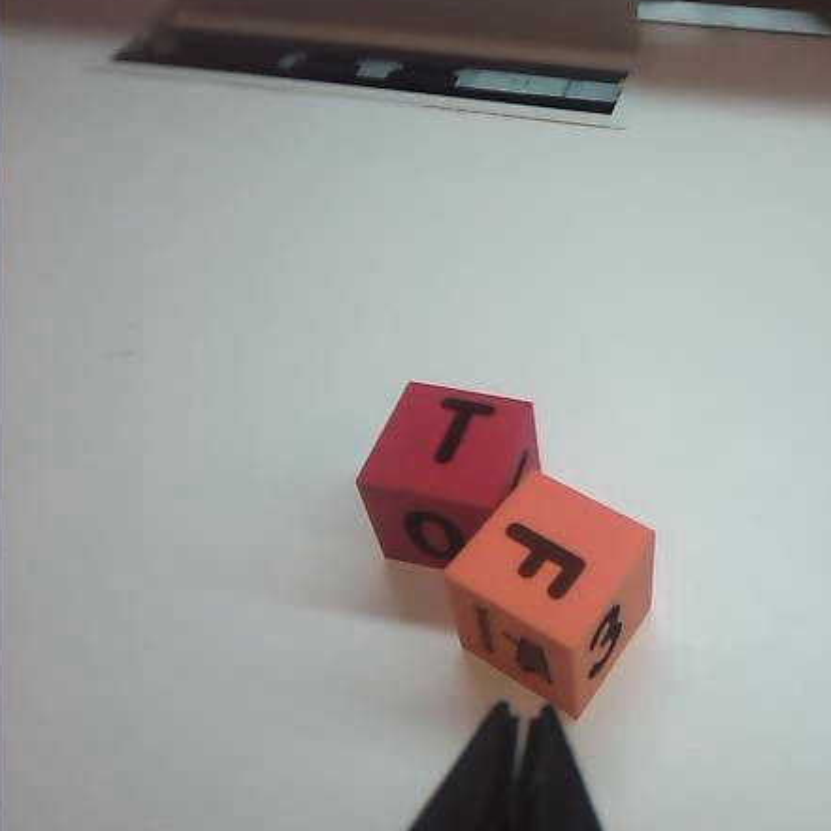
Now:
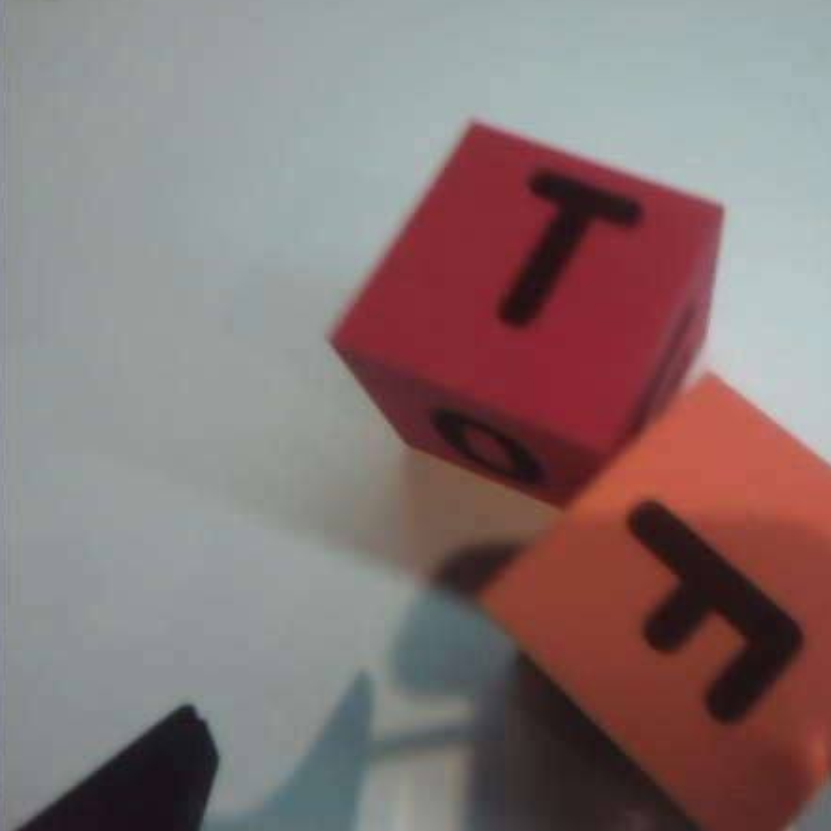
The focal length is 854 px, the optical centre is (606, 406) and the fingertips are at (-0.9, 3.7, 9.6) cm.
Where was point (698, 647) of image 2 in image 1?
[542, 574]
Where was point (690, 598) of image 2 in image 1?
[536, 556]
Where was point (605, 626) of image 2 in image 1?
[501, 571]
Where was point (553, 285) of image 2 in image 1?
[458, 444]
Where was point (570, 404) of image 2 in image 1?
[473, 489]
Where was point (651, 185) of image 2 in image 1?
[497, 398]
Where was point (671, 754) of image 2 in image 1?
[535, 613]
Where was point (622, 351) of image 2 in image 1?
[494, 467]
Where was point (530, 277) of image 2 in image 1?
[447, 442]
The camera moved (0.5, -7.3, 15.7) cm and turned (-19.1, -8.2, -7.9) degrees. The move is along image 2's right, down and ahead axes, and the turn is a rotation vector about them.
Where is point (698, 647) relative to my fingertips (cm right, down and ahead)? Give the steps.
Match in image 1: (542, 574)
Lens distortion: small
With the camera's turn undone = (542, 574) rotated by (19.1, 8.2, 7.9) degrees = (663, 285)
Disparity in y = 285 - 647 = -362 px
Pixels from centre = 285 - 406 = -121 px
Depth = (focal length * move down - pixels from centre * move ahead) / disparity = (854 * (-7.3) - (-121) * 15.7) / (-362) = (-6234.2 - (-1899.7)) / (-362) = -4334.5 / (-362) = 12.0 cm
Right of the camera = (x - centre x) * depth / focal length = (698 - 606) * 12.0 / 854 = 1.3 cm
Down from the camera = (y - centre y) * depth / focal length = (647 - 406) * 12.0 / 854 = 3.4 cm
From the fingertips = (right, down, depth) - fingertips = (1.3, 3.4, 12.0) - (-0.9, 3.7, 9.6) = (2.2, -0.3, 2.4) cm
Between the fingers? no
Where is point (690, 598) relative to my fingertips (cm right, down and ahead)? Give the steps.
Match in image 1: (536, 556)
Lens distortion: small
With the camera's turn undone = (536, 556) rotated by (19.1, 8.2, 7.9) degrees = (659, 267)
Disparity in y = 267 - 598 = -331 px
Pixels from centre = 267 - 406 = -139 px
Depth = (focal length * move down - pixels from centre * move ahead) / disparity = (854 * (-7.3) - (-139) * 15.7) / (-331) = (-6234.2 - (-2182.3)) / (-331) = -4051.9 / (-331) = 12.2 cm
Right of the camera = (x - centre x) * depth / focal length = (690 - 606) * 12.2 / 854 = 1.2 cm
Down from the camera = (y - centre y) * depth / focal length = (598 - 406) * 12.2 / 854 = 2.7 cm
From the fingertips = (right, down, depth) - fingertips = (1.2, 2.7, 12.2) - (-0.9, 3.7, 9.6) = (2.1, -1.0, 2.6) cm
Between the fingers? no
